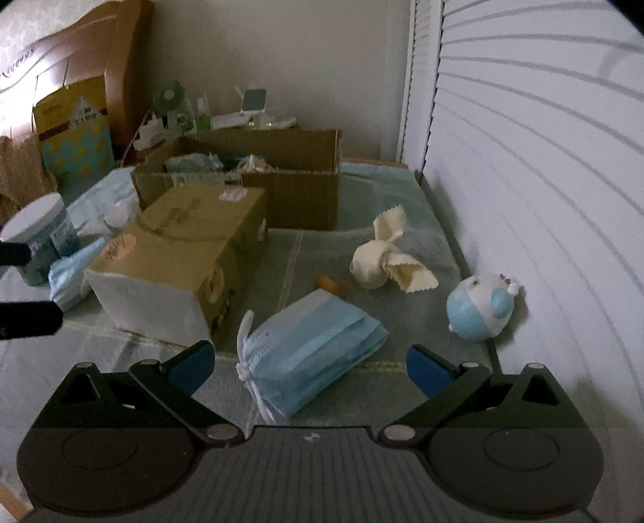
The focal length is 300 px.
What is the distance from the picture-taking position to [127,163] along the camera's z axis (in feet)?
2.270

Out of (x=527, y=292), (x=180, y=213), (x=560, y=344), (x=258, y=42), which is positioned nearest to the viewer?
(x=560, y=344)

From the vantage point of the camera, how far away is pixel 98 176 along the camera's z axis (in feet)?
2.244

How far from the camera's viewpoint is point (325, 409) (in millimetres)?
161

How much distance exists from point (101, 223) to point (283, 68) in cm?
76.8

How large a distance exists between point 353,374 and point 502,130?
0.747ft

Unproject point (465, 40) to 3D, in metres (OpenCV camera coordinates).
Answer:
(0.178, -0.273, 0.229)

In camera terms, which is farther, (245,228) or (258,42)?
(258,42)

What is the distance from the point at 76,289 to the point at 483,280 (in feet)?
1.084

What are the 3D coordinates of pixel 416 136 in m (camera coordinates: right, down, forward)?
(0.261, -0.347, 0.652)

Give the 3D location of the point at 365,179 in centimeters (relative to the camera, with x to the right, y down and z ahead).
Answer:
(7.6, -13.5, 39.7)

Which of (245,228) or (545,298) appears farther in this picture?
(245,228)

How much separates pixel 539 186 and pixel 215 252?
0.217 meters

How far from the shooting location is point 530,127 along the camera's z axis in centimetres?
15.1

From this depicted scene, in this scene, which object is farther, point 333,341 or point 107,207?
point 107,207

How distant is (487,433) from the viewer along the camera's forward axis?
50 mm

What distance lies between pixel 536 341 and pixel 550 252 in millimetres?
56

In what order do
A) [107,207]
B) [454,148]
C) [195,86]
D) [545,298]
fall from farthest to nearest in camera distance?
[195,86] → [107,207] → [454,148] → [545,298]

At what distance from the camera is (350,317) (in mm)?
182

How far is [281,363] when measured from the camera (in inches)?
6.13

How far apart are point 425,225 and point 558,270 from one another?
17.9 centimetres

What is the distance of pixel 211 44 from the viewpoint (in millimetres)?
730

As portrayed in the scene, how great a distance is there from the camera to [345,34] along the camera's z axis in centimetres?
68.7
